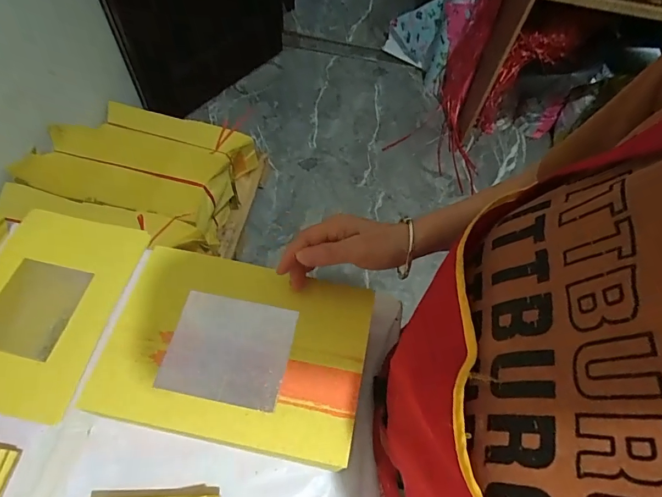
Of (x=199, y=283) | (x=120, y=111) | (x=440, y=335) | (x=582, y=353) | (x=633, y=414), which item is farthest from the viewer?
(x=120, y=111)

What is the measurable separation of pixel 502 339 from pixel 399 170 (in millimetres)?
1672

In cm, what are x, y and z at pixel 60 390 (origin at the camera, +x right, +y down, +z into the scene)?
(-27.9, 14.6, 42.2)

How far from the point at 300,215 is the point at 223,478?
1.290 metres

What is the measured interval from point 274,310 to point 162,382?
11.3 centimetres

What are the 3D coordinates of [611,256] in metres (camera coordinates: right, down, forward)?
(0.116, 0.003, 0.170)

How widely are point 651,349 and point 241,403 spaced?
0.291 meters

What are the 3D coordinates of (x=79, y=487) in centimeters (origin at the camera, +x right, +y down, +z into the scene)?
(-23.9, 22.8, 39.1)

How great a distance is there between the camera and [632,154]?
19.1cm

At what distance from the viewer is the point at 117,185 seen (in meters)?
1.095

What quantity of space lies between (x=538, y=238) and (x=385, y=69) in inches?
85.02

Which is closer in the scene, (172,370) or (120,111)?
(172,370)

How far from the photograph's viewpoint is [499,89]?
1.737m

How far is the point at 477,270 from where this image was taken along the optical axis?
23.9cm

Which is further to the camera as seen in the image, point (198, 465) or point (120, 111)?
point (120, 111)

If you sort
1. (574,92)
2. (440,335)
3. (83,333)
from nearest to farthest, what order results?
(440,335)
(83,333)
(574,92)

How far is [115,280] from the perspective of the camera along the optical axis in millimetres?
478

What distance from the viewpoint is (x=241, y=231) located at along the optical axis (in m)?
1.497

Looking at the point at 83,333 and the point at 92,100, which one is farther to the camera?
the point at 92,100

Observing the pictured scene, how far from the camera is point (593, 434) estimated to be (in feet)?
0.498

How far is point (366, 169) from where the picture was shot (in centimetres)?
178.5

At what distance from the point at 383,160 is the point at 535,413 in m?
1.719

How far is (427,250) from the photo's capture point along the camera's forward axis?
393mm
